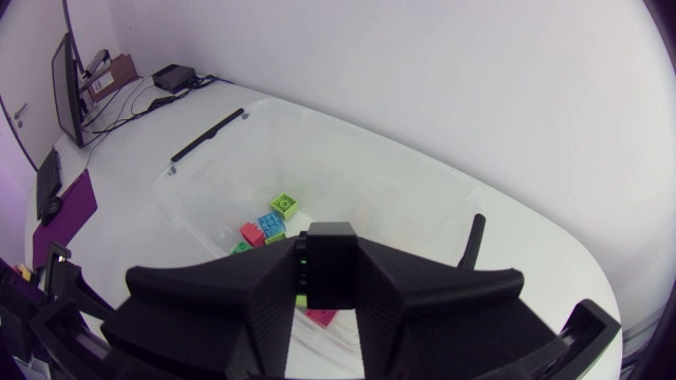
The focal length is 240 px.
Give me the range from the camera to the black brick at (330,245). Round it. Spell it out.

Three inches.

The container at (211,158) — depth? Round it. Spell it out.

Ten inches.

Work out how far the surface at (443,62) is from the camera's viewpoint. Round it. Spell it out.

Fourteen inches.

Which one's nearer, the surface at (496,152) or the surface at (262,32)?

The surface at (496,152).

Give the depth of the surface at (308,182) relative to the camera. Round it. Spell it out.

Thirteen inches.

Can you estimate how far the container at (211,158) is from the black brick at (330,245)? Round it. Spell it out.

Nine inches.

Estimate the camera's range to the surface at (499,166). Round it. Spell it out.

Sixteen inches.

